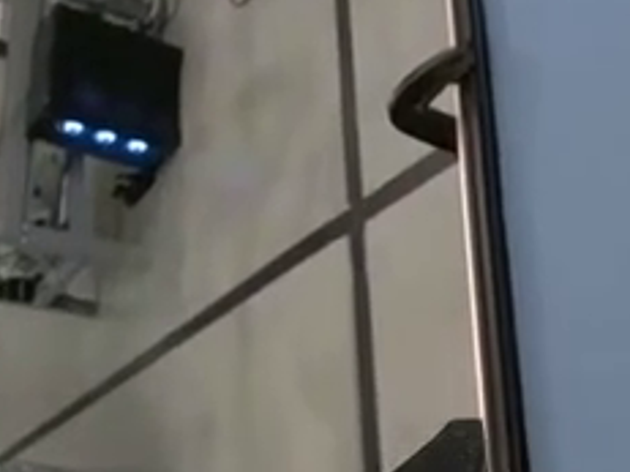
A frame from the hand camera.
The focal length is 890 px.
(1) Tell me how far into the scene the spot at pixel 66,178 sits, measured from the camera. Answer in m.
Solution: 4.175 metres
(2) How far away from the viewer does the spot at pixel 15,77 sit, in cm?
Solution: 402.6 centimetres
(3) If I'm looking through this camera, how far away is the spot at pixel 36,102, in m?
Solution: 3.804 metres
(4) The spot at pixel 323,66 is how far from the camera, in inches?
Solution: 115.5 inches
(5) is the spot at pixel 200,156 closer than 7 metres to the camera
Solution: yes
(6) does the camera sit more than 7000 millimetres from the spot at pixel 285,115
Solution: no
